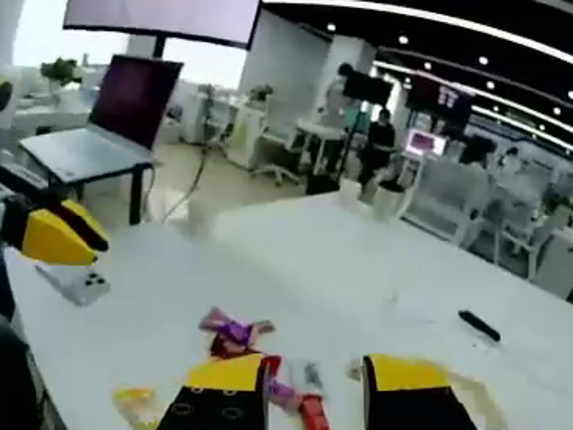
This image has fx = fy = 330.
Operator: How far is the surface at <113, 197> from me, looking through this camera in cm?
Robot: Its depth is about 250 centimetres.
Operator: How far does the surface at <555, 114> lie from the point of view of this shot in cm?
Robot: Estimated at 413 centimetres.
Operator: Depth to the surface at <500, 196>, please. Give it in cm.
Robot: It's 233 centimetres away.
